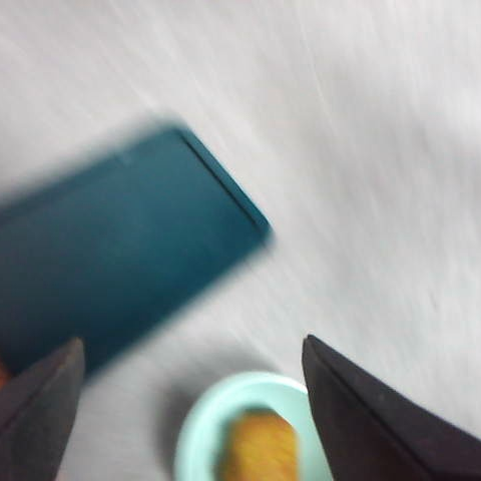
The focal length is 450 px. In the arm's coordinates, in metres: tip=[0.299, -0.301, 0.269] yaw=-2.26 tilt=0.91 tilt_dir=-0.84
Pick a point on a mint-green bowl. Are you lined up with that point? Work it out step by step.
Mint-green bowl: at (198, 446)
Going straight down, the gripper lands at: (136, 454)
Error right in the picture ≈ 0.047 m
Error up in the picture ≈ 0.006 m
Picture right, in the arm's axes = (cos(yaw), sin(yaw)) = (cos(-2.26), sin(-2.26)) = (-0.636, -0.772)
Picture up, in the arm's axes = (-sin(yaw), cos(yaw)) = (0.772, -0.636)
Move = error right × picture right + error up × picture up = 0.047 × (-0.636, -0.772) + 0.006 × (0.772, -0.636) = (-0.025, -0.040) m
Goal = tip + move = (0.299, -0.301) + (-0.025, -0.040) = (0.274, -0.341) m
Length of the move = √((-0.025)² + (-0.040)²) = 0.047 m
Lined up (within 0.02 m)? 0.047 ≥ 0.02, so no
